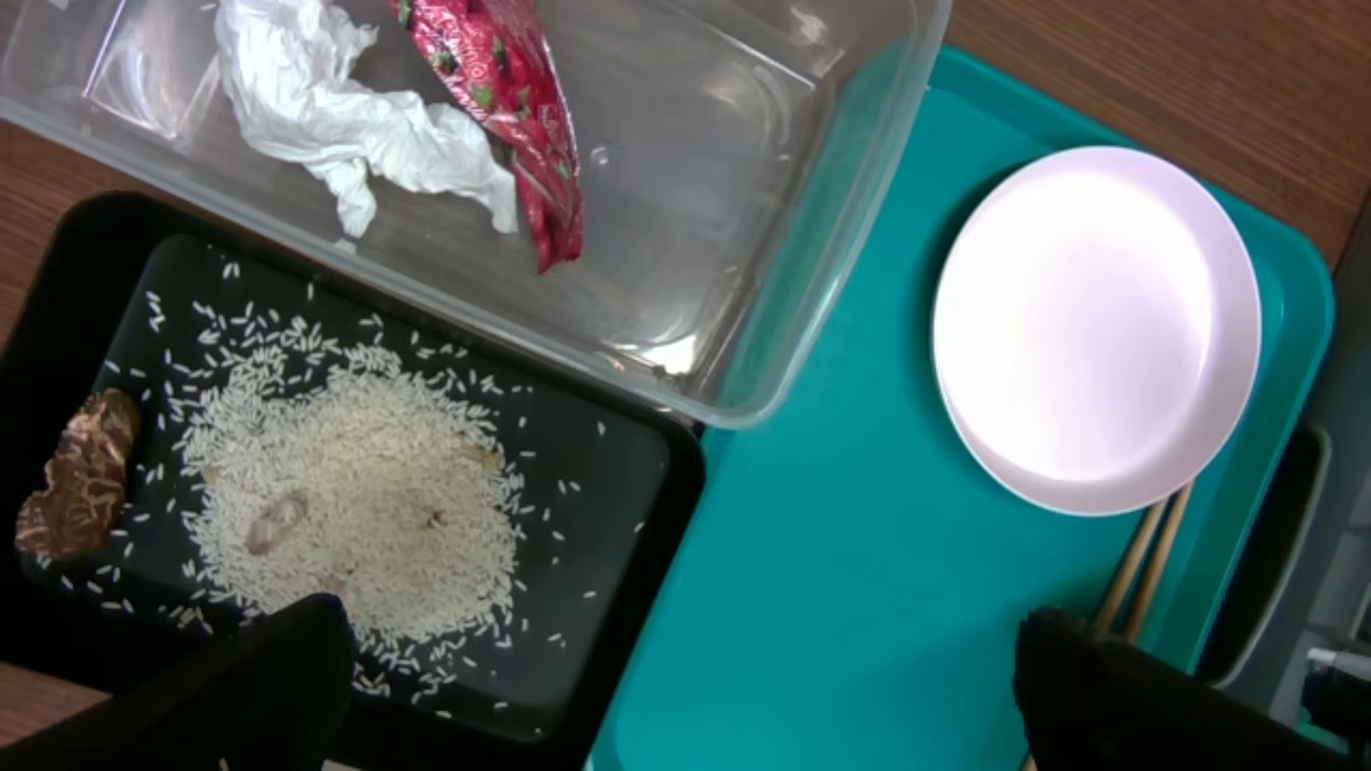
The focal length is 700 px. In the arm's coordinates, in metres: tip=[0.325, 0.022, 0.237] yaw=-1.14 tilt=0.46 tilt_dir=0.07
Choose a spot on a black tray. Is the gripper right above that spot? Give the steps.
Black tray: pixel (136, 247)
Where the gripper would land: (600, 442)
Offset right in the image: about -0.198 m
Offset up in the image: about 0.084 m
Image right, in the arm's axes = (cos(yaw), sin(yaw)) = (cos(-1.14), sin(-1.14)) = (0.418, -0.909)
Image up, in the arm's axes = (-sin(yaw), cos(yaw)) = (0.909, 0.418)
Move = offset right * image right + offset up * image up = -0.198 * (0.418, -0.909) + 0.084 * (0.909, 0.418) = (-0.006, 0.215) m
Goal = tip + move = (0.325, 0.022) + (-0.006, 0.215) = (0.319, 0.237) m
Distance to move = sqrt((-0.006)^2 + 0.215^2) = 0.215 m
Lined up (within 0.02 m)? 0.215 >= 0.02, so no
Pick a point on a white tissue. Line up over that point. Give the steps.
White tissue: pixel (335, 127)
Where the gripper would land: (600, 442)
Offset right in the image: about -0.107 m
Offset up in the image: about 0.129 m
Image right, in the arm's axes = (cos(yaw), sin(yaw)) = (cos(-1.14), sin(-1.14)) = (0.418, -0.909)
Image up, in the arm's axes = (-sin(yaw), cos(yaw)) = (0.909, 0.418)
Move = offset right * image right + offset up * image up = -0.107 * (0.418, -0.909) + 0.129 * (0.909, 0.418) = (0.073, 0.151) m
Goal = tip + move = (0.325, 0.022) + (0.073, 0.151) = (0.398, 0.173) m
Distance to move = sqrt(0.073^2 + 0.151^2) = 0.168 m
Lined up before the move (within 0.02 m)? 0.168 >= 0.02, so no
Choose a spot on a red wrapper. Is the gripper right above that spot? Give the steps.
Red wrapper: pixel (478, 39)
Where the gripper would land: (600, 442)
Offset right in the image: about -0.053 m
Offset up in the image: about 0.169 m
Image right, in the arm's axes = (cos(yaw), sin(yaw)) = (cos(-1.14), sin(-1.14)) = (0.418, -0.909)
Image up, in the arm's axes = (-sin(yaw), cos(yaw)) = (0.909, 0.418)
Move = offset right * image right + offset up * image up = -0.053 * (0.418, -0.909) + 0.169 * (0.909, 0.418) = (0.131, 0.119) m
Goal = tip + move = (0.325, 0.022) + (0.131, 0.119) = (0.456, 0.141) m
Distance to move = sqrt(0.131^2 + 0.119^2) = 0.177 m
Lined up (within 0.02 m)? 0.177 >= 0.02, so no
